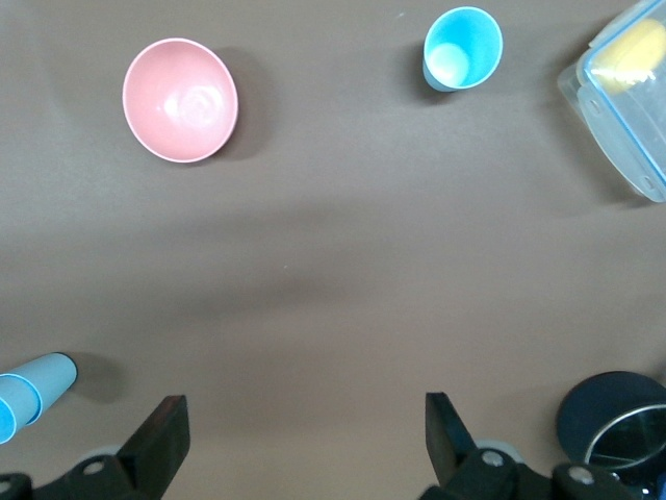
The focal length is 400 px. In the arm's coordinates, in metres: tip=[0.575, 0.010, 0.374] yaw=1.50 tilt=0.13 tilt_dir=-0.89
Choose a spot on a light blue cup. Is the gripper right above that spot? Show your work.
Light blue cup: at (463, 46)
Going straight down, the gripper lands at: (351, 239)
Offset right in the picture ≈ 0.131 m
Offset up in the picture ≈ 0.228 m
Picture right, in the arm's axes = (cos(yaw), sin(yaw)) = (cos(1.50), sin(1.50)) = (0.071, 0.997)
Picture up, in the arm's axes = (-sin(yaw), cos(yaw)) = (-0.997, 0.071)
Move = offset right * picture right + offset up * picture up = 0.131 * (0.071, 0.997) + 0.228 * (-0.997, 0.071) = (-0.218, 0.147) m
New position = tip + move = (0.575, 0.010) + (-0.218, 0.147) = (0.357, 0.157) m
Length of the move = sqrt((-0.218)^2 + 0.147^2) = 0.263 m
Lined up (within 0.02 m)? 0.263 >= 0.02, so no
